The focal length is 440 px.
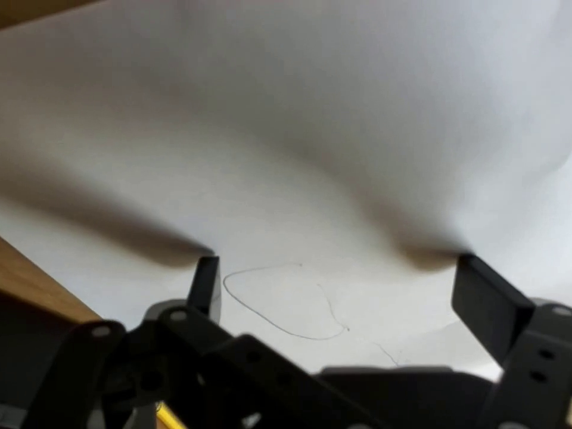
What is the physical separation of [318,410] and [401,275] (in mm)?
101

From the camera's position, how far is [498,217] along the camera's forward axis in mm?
142

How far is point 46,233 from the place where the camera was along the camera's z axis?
0.470 feet

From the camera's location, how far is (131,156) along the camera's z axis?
117 mm

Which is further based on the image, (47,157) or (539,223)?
(539,223)

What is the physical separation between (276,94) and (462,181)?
61 millimetres

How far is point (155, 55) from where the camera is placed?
3.75 inches

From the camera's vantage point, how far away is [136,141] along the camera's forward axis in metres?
0.113

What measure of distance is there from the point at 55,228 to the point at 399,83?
0.378 feet

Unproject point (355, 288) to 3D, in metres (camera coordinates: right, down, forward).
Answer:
(0.027, 0.029, 0.175)

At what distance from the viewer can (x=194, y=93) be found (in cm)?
10.3

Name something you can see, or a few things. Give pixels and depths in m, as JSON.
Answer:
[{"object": "paper", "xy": [267, 202], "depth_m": 0.134}]

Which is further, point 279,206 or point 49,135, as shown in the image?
point 279,206

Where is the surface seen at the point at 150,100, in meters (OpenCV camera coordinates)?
(-0.033, -0.028, 0.104)

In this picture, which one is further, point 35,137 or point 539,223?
point 539,223

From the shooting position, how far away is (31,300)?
176 millimetres

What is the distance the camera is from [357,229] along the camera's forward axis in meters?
0.145

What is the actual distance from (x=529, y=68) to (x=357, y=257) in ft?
0.261
